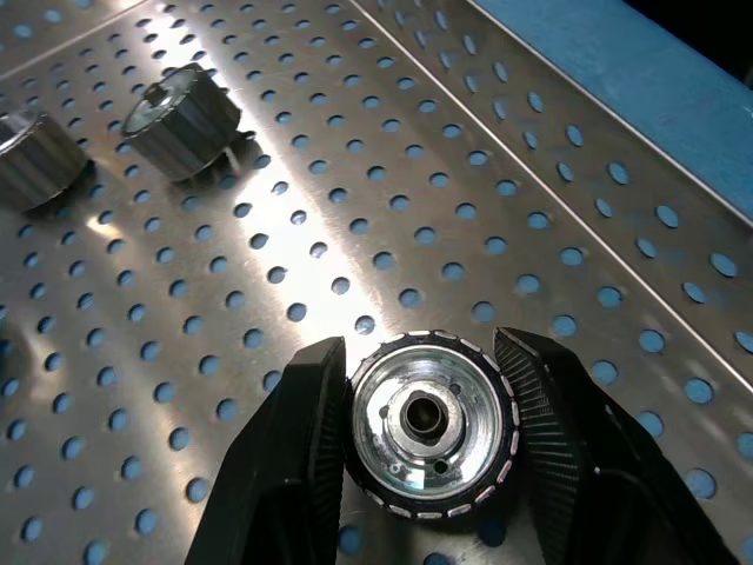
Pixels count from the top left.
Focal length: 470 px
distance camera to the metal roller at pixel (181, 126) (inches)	6.3
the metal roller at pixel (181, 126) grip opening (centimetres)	3.6
